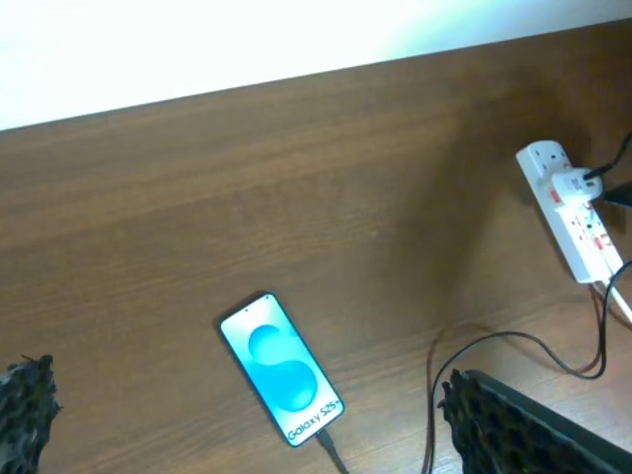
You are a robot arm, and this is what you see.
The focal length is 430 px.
To be aimed dead at the phone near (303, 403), I should move in my camera view down.
The forward offset of the phone from the gripper's fingertips along the tool axis is 27.2 centimeters.
With respect to the gripper tips, the lateral displacement of the phone is 4.9 centimeters right.
